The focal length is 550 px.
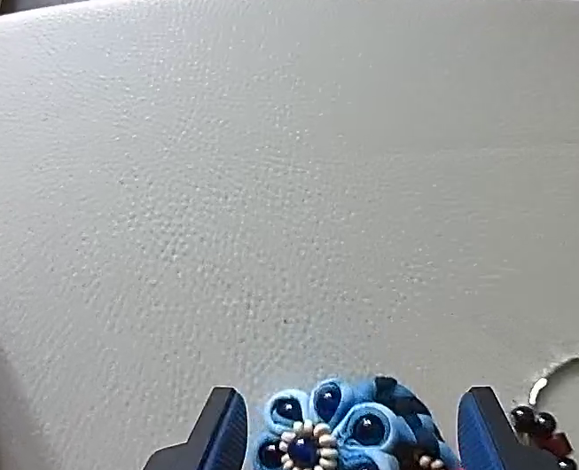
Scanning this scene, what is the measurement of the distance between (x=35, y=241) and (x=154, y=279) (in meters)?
0.037

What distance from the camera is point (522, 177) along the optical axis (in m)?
0.172

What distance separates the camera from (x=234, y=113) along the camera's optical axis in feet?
0.550

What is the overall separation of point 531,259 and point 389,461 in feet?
0.278

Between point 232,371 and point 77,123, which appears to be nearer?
point 232,371

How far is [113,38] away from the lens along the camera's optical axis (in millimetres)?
175

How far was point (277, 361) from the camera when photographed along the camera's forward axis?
13.9 centimetres

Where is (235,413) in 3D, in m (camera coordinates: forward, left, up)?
(0.108, 0.012, -0.037)

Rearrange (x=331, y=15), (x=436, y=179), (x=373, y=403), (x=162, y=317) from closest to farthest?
1. (x=373, y=403)
2. (x=162, y=317)
3. (x=436, y=179)
4. (x=331, y=15)

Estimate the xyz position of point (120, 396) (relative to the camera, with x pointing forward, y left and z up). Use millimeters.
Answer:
(130, 44, -40)

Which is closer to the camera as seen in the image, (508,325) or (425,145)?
(508,325)

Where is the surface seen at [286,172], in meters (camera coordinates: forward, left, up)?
(0.162, 0.001, 0.019)

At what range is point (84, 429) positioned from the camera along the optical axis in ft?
0.413

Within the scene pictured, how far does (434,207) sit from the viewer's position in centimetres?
16.3

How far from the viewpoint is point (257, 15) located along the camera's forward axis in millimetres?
186

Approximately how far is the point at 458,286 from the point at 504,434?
6.8 centimetres

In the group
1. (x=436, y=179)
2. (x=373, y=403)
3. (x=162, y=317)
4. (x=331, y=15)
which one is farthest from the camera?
(x=331, y=15)

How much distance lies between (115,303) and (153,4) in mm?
111

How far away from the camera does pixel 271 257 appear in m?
0.151

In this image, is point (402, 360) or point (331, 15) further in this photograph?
point (331, 15)

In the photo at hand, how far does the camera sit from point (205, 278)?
0.479 ft

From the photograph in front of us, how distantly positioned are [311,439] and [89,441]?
5.6 centimetres

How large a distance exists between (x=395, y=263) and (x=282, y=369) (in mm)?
45
